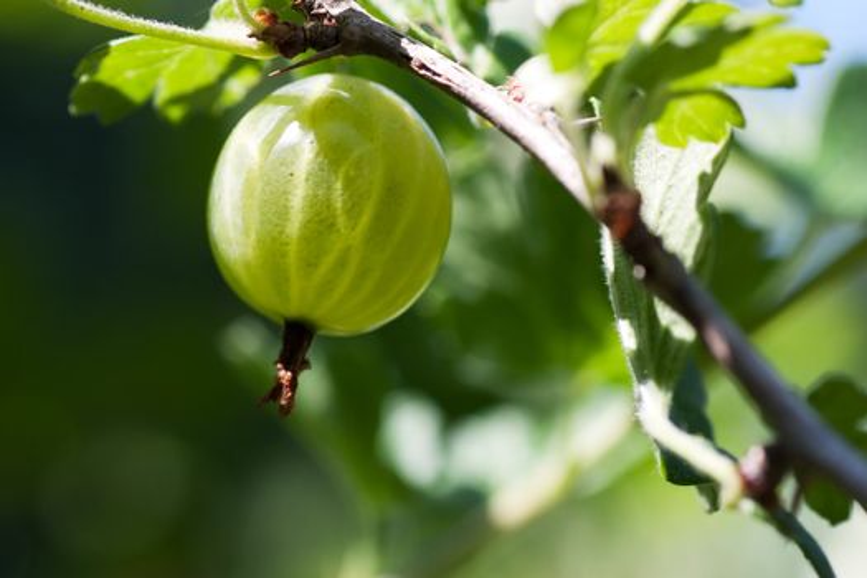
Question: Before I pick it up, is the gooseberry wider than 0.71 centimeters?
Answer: Yes

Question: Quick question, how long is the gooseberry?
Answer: 2.4 centimeters

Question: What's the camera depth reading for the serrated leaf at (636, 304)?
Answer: 14.4 centimeters

